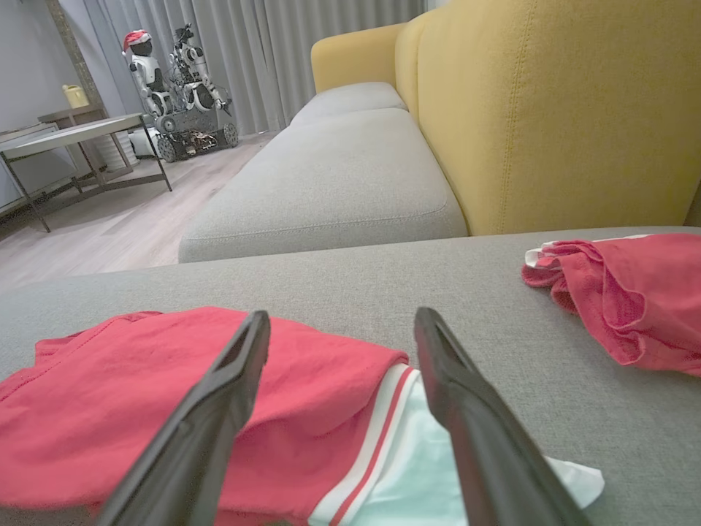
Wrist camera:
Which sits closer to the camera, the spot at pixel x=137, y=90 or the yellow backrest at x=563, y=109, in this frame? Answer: yellow backrest at x=563, y=109
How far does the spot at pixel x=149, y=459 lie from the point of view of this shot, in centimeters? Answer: 6.0
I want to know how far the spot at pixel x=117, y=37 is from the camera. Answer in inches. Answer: 134.4
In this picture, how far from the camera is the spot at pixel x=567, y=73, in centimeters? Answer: 47.1
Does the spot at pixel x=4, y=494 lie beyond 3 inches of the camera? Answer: yes
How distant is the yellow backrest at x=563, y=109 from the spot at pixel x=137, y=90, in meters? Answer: 4.232
